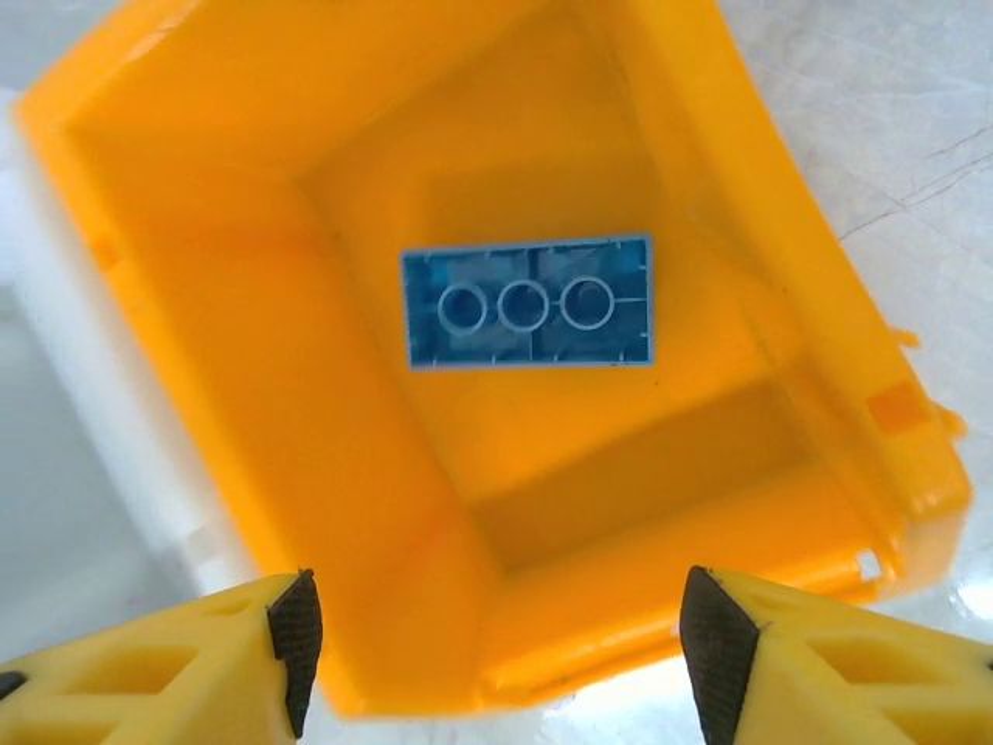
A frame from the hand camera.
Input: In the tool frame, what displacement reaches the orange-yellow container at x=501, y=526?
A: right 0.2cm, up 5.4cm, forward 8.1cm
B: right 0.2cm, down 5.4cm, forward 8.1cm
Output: B
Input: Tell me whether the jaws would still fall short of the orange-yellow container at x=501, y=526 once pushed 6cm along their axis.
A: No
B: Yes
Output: B
